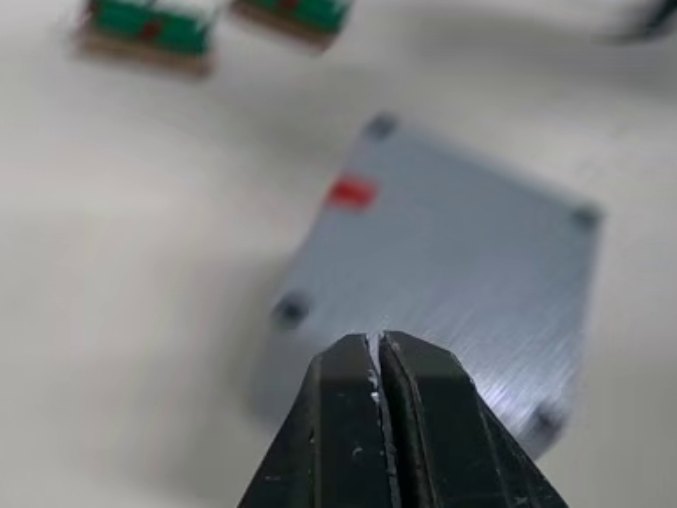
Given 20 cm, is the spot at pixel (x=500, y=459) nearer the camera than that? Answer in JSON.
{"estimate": true}

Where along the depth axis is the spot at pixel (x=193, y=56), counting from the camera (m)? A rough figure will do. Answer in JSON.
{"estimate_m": 0.27}

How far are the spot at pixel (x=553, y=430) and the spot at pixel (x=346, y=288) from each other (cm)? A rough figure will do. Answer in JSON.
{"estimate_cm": 6}

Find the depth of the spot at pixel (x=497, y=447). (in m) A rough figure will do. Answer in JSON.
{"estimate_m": 0.07}

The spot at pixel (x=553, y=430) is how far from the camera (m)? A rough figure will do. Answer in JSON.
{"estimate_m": 0.15}

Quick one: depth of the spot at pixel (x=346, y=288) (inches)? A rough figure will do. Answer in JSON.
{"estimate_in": 6}

